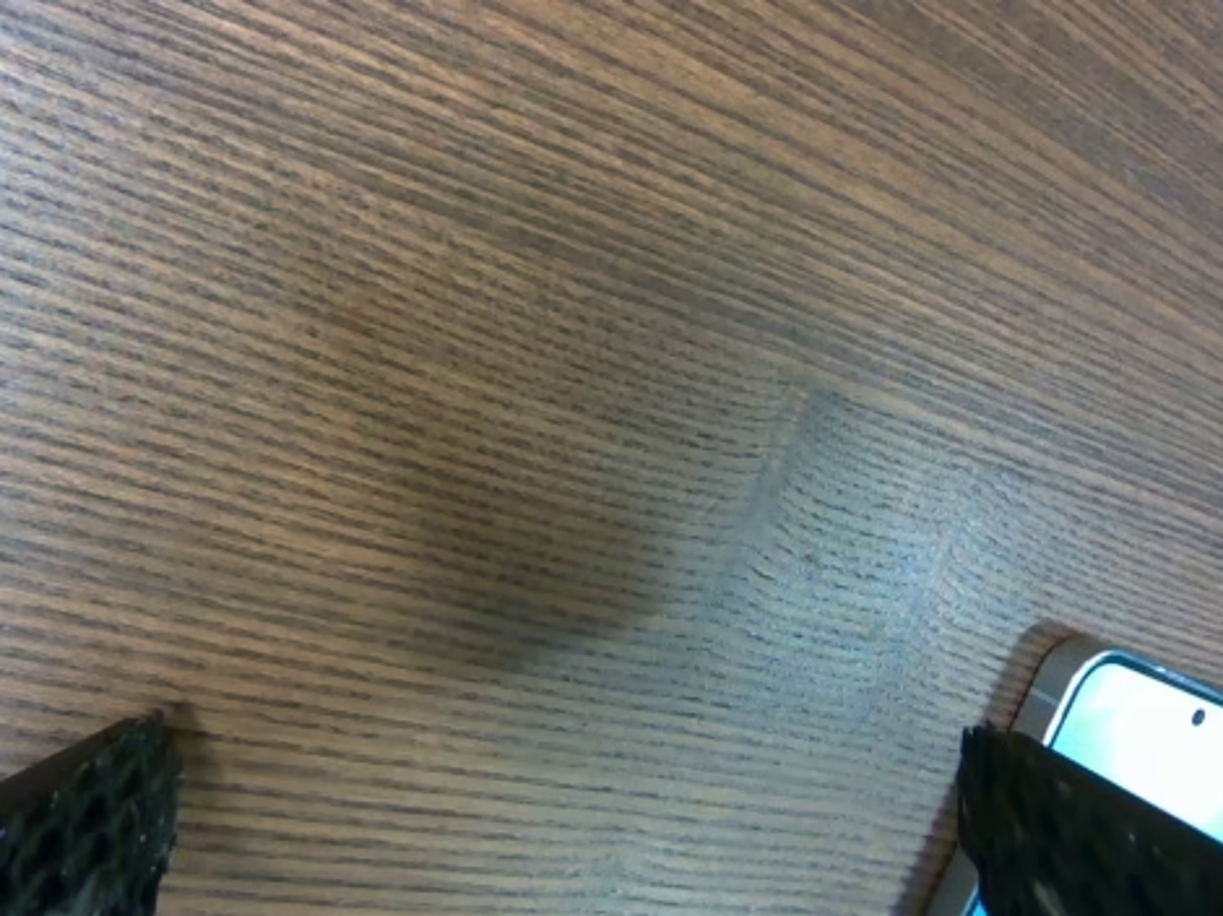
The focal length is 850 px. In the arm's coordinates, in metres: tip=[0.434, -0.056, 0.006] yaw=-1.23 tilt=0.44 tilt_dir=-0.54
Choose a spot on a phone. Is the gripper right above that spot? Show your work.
Phone: pixel (1161, 732)
Going straight down, the gripper lands at: (522, 692)
Error right in the image ≈ 0.121 m
Error up in the image ≈ -0.024 m
Image right, in the arm's axes = (cos(yaw), sin(yaw)) = (cos(-1.23), sin(-1.23)) = (0.334, -0.942)
Image up, in the arm's axes = (-sin(yaw), cos(yaw)) = (0.942, 0.334)
Move = error right × image right + error up × image up = 0.121 × (0.334, -0.942) + (-0.024) × (0.942, 0.334) = (0.018, -0.122) m
New position = tip + move = (0.434, -0.056) + (0.018, -0.122) = (0.452, -0.178) m
Length of the move = √(0.018² + (-0.122)²) = 0.123 m
Lined up (within 0.02 m)? 0.123 ≥ 0.02, so no
